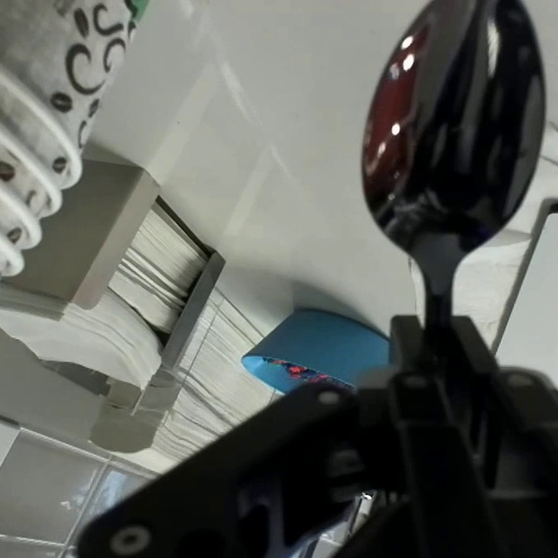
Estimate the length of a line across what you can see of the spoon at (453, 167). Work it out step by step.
Actual span ≈ 4.3 cm
Opposite edges: (363, 141), (525, 189)
Span in pixels = √((525 − 363)² + (189 − 141)²) = 169 px
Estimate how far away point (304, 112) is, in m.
0.314
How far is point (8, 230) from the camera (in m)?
0.169
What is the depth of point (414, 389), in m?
0.127
